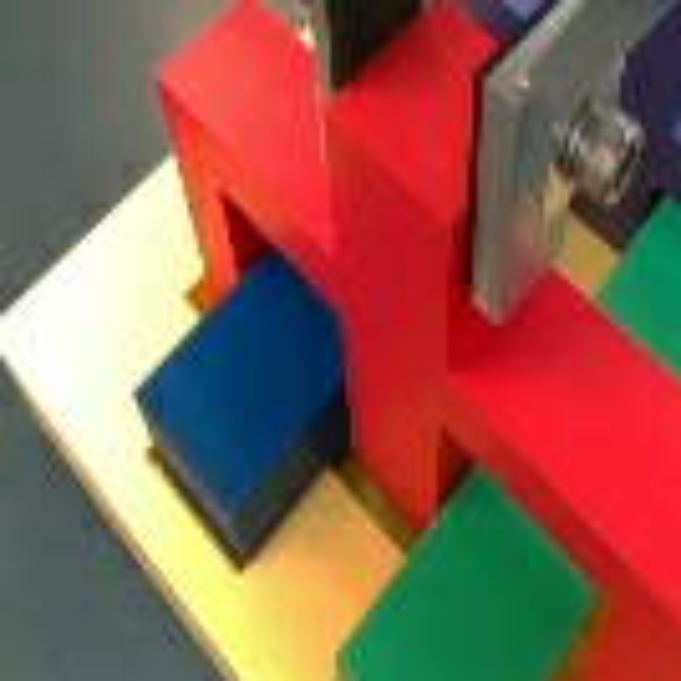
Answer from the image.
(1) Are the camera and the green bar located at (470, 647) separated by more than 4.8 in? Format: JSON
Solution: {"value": true}
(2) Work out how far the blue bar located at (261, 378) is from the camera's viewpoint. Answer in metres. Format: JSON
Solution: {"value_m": 0.20}
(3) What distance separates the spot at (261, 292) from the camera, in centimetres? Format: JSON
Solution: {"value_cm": 21}
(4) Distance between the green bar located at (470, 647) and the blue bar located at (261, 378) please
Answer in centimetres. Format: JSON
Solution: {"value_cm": 7}
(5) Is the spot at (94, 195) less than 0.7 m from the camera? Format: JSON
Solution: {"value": true}
